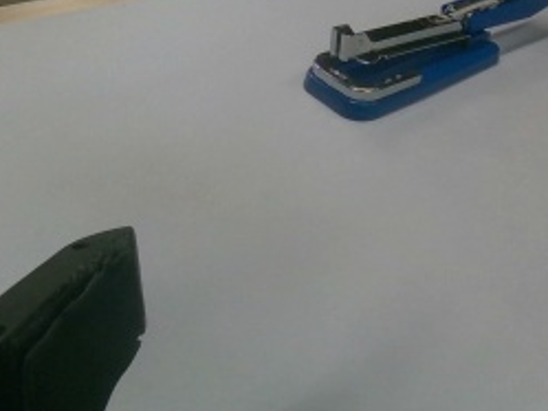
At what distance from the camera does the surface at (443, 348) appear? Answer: 16.0 centimetres
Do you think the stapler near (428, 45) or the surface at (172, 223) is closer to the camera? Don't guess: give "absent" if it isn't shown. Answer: The surface at (172, 223)
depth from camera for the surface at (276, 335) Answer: 16.6 centimetres
